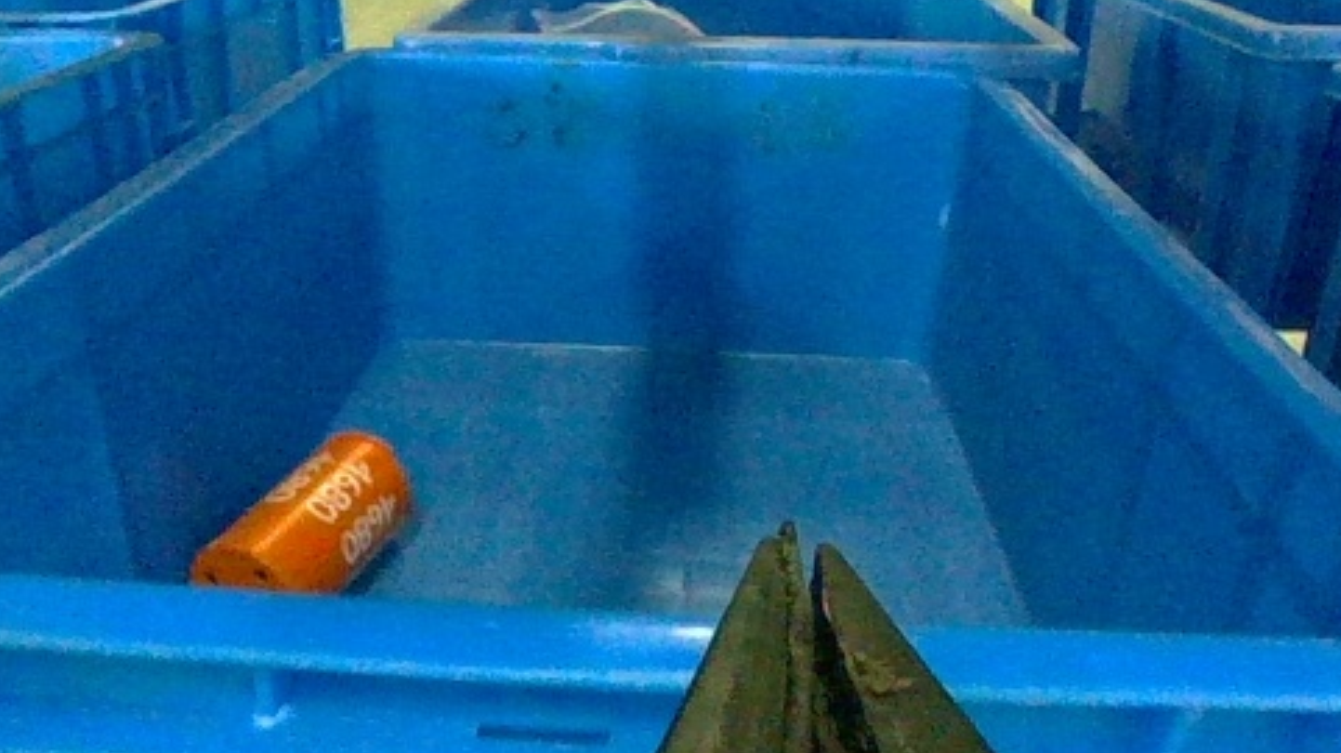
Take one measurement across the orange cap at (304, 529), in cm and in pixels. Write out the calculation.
Actual size ≈ 4.5 cm
Edge pixels: (271, 491), (350, 582)
Apparent size = √((350 − 271)² + (582 − 491)²) = 121 px
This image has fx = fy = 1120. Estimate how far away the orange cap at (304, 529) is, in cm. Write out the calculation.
Distance from the camera = focal length × actual size ÷ apparent size = 1120 × 4.5 ÷ 121 = 41.7 cm
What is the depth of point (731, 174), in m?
0.565
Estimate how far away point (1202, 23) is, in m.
0.626
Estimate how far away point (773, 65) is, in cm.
54.6
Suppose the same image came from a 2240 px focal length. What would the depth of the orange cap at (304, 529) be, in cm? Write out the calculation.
Distance from the camera = focal length × actual size ÷ apparent size = 2240 × 4.5 ÷ 121 = 83.3 cm
